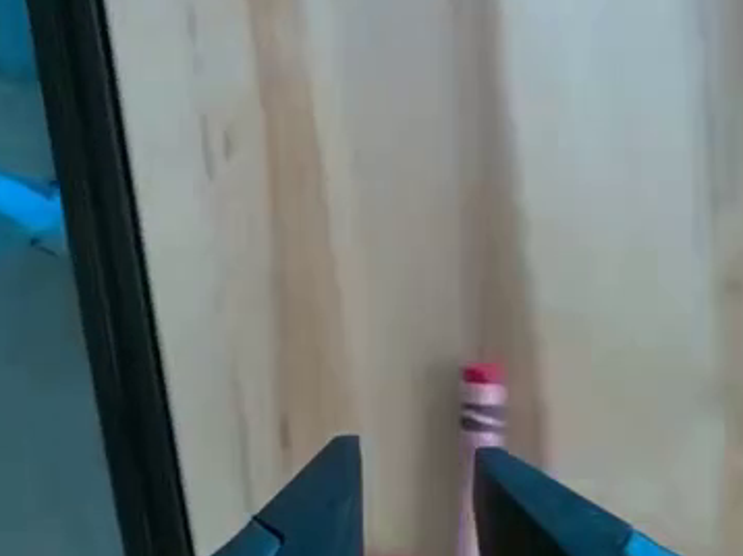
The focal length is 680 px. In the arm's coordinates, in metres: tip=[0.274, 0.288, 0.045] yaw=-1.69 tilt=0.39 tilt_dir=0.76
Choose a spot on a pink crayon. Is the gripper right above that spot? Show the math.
Pink crayon: at (480, 376)
Spot straight below the gripper: (479, 411)
Error right in the image: about 0.000 m
Error up in the image: about 0.008 m
Image right, in the arm's axes = (cos(yaw), sin(yaw)) = (cos(-1.69), sin(-1.69)) = (-0.119, -0.993)
Image up, in the arm's axes = (-sin(yaw), cos(yaw)) = (0.993, -0.119)
Move = error right * image right + error up * image up = 0.000 * (-0.119, -0.993) + 0.008 * (0.993, -0.119) = (0.008, -0.001) m
New position = tip + move = (0.274, 0.288) + (0.008, -0.001) = (0.282, 0.287) m
Length of the move = sqrt(0.008^2 + (-0.001)^2) = 0.008 m
Lined up (within 0.02 m)? 0.008 < 0.02, so yes
